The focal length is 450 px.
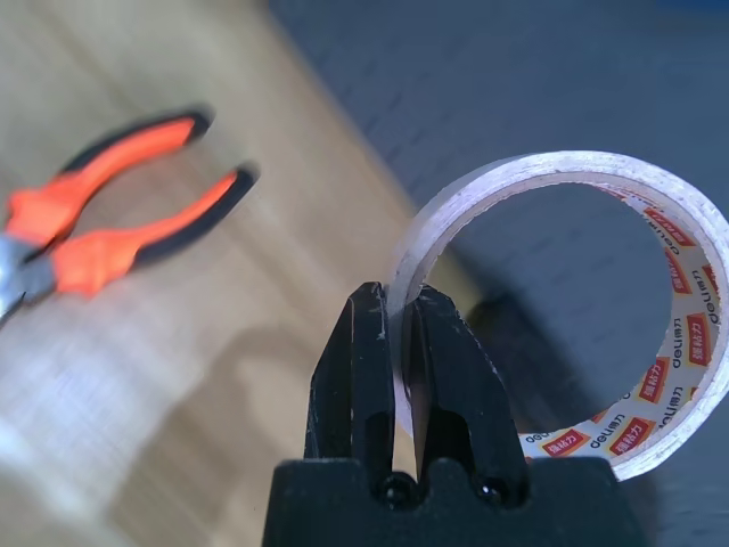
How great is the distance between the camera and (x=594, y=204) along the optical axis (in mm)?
235

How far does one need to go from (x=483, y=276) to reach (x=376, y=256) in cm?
7.5

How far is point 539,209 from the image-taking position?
0.252m

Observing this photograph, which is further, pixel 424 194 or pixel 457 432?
pixel 424 194

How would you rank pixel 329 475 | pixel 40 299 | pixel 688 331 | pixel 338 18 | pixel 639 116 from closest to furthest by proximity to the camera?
pixel 329 475 < pixel 688 331 < pixel 40 299 < pixel 639 116 < pixel 338 18

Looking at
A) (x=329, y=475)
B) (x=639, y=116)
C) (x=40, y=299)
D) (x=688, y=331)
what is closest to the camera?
(x=329, y=475)

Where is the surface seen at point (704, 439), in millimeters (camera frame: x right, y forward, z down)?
(213, 278, 104)

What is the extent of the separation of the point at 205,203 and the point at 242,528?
141mm

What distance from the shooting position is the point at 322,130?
284 millimetres

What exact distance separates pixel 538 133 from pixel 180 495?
233 mm

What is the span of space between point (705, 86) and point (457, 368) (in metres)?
0.186

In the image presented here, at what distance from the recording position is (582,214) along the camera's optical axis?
0.791 feet

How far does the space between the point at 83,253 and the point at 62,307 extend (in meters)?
0.024

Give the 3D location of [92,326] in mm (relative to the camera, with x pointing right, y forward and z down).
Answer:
(-106, 176, 22)

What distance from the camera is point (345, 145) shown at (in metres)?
0.291

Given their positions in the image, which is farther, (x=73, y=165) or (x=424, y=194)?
(x=424, y=194)

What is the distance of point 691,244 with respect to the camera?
0.370 ft

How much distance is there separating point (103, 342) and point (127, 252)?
0.037 meters

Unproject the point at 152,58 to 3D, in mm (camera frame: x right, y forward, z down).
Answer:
(-108, 230, -110)

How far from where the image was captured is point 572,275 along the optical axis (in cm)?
26.3

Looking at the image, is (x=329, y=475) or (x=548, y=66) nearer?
(x=329, y=475)

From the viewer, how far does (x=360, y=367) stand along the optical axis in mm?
86

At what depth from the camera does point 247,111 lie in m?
0.255
